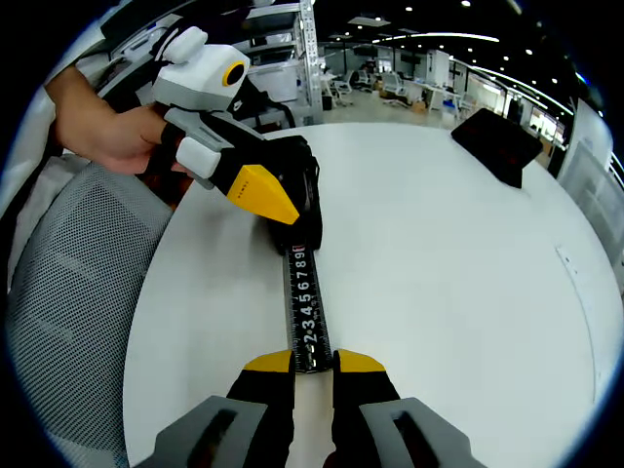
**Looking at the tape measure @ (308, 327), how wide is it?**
The span of the tape measure @ (308, 327) from edge to edge is 2.1 centimeters.

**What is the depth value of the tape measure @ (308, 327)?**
The camera sees the tape measure @ (308, 327) at a depth of 11.8 centimeters.

